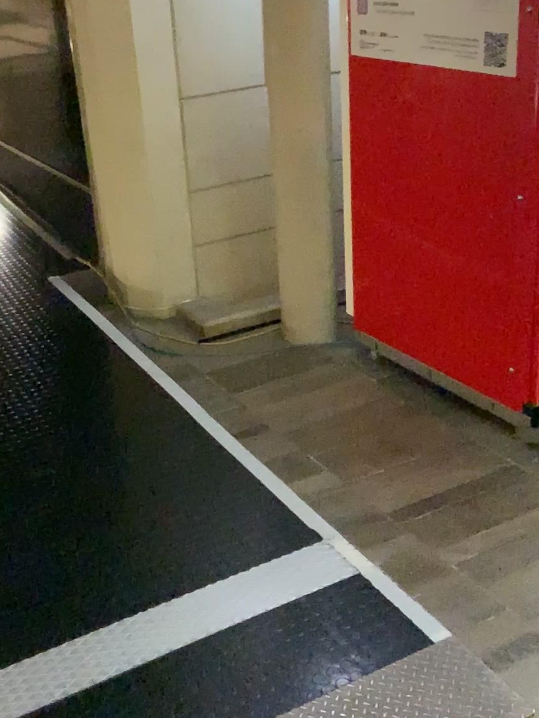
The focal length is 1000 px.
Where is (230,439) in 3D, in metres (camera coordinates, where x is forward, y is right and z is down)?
(3.01, -0.12, 0.24)

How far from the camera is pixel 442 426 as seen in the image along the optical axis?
10.3 ft

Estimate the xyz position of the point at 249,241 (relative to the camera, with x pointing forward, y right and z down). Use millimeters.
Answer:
(4165, -85, -490)

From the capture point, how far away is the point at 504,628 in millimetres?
2252

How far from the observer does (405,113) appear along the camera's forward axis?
3083 mm

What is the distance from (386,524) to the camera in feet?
8.69

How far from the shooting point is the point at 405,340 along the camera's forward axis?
3387mm

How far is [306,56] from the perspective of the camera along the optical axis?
3329 mm

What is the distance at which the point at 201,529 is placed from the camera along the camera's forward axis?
2583 millimetres

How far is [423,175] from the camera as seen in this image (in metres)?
3.07

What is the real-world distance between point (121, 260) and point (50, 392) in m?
0.97

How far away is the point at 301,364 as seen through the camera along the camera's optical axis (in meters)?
3.59

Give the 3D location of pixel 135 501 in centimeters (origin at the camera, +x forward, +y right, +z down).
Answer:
(270, -36, 38)

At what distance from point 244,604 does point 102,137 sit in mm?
2179
